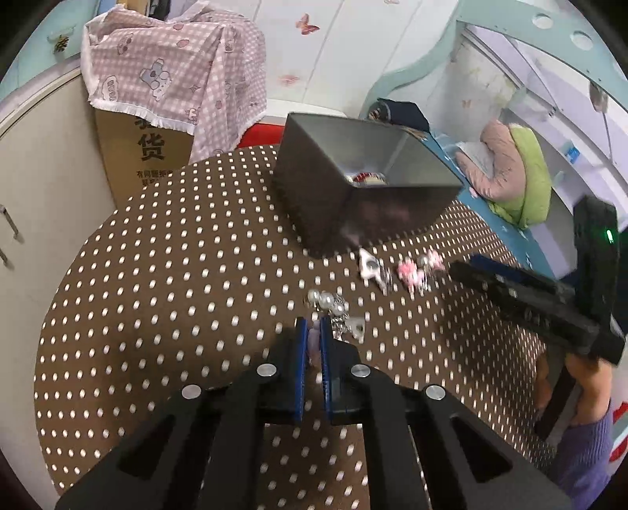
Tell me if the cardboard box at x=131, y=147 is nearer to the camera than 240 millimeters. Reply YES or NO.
NO.

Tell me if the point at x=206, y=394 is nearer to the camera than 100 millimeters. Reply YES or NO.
YES.

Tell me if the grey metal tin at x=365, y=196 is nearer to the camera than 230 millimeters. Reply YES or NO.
YES.

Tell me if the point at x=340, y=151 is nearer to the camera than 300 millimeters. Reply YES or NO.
YES.

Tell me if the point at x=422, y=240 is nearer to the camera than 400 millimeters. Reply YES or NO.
YES.

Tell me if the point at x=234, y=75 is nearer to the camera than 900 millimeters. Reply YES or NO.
YES.

